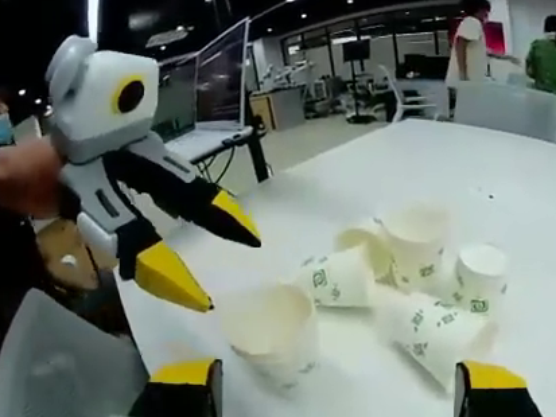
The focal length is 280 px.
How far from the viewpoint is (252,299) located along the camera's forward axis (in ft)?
0.778

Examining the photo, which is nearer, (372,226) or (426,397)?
(426,397)

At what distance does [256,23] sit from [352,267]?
6.242 metres

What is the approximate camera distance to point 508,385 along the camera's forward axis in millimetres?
54

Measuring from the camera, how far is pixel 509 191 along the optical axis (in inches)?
17.00

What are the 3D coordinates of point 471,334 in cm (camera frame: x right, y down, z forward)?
(14.6, 9.8, 16.4)

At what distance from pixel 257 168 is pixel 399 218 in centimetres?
54.1

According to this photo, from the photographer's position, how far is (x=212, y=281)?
41.8cm

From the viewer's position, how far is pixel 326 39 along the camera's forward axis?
16.129 ft

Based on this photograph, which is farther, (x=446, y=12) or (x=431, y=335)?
(x=446, y=12)

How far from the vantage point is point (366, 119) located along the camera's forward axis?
13.496 feet

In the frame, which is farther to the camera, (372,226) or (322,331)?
(372,226)

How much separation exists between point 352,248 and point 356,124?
4258mm

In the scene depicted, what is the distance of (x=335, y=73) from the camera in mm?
5015

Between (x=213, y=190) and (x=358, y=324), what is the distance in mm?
210

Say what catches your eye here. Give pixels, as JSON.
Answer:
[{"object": "upright cup", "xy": [271, 335]}]

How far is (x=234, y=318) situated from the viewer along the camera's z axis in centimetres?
22.1

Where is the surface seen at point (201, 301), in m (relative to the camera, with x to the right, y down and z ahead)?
(-0.041, 0.047, 0.137)
